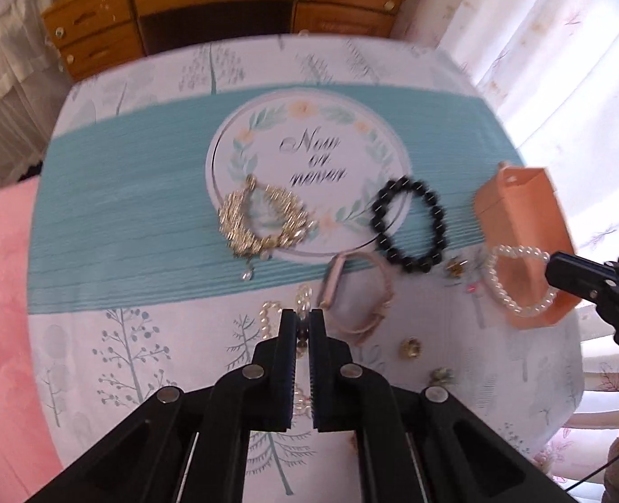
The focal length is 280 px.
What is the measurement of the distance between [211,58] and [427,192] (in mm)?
316

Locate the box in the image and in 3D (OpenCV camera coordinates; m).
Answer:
(522, 210), at (0.272, -0.049, 0.273)

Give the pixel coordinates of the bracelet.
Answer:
[518, 280]

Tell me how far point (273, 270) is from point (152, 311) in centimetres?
10.2

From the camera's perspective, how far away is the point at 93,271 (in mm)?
187

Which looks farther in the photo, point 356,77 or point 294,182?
point 356,77

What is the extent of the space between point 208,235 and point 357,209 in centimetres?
12.8

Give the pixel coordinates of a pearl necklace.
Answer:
(267, 318)

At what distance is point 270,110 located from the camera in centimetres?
26.2

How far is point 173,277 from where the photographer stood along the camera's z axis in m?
0.198

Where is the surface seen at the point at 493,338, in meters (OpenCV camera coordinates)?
(0.181, 0.087, 0.218)

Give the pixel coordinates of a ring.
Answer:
(410,348)

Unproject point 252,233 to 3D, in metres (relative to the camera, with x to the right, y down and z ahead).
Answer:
(-0.045, -0.014, 0.218)

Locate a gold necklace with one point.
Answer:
(261, 219)

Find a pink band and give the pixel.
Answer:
[355,296]

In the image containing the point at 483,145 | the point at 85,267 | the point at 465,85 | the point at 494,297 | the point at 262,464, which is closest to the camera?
the point at 262,464

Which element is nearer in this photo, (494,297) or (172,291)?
(172,291)

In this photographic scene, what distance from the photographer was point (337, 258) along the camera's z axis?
21.6cm

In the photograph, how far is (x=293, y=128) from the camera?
25.8 cm

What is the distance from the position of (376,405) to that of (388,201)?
0.656 feet

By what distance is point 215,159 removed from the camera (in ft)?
0.770

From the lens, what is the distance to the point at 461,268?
0.234 m

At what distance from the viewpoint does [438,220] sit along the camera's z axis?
0.240 metres
